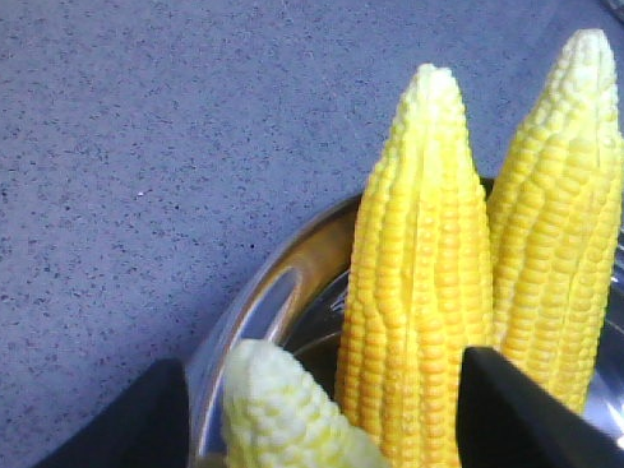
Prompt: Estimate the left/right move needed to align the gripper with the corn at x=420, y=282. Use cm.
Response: 3.0 cm right

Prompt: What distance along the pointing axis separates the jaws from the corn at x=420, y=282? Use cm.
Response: approx. 6.8 cm

